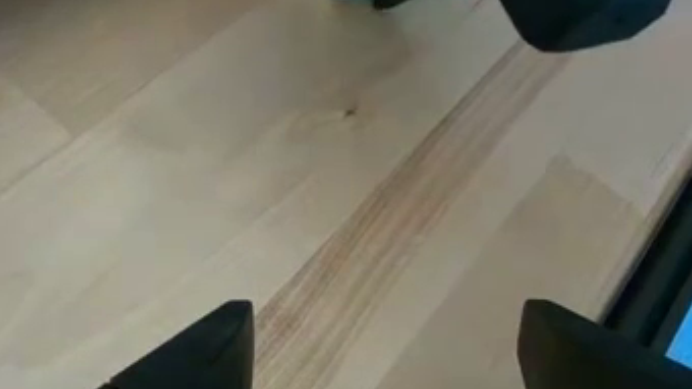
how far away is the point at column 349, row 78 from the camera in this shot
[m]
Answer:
0.283 m
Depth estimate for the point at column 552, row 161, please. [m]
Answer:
0.289 m
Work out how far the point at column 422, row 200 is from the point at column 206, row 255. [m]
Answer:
0.088 m
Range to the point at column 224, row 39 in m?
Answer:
0.277 m
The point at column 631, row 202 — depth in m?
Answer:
0.289 m
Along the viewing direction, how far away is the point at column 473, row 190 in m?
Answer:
0.271 m
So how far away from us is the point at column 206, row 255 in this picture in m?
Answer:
0.230 m
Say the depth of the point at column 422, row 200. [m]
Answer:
0.263 m
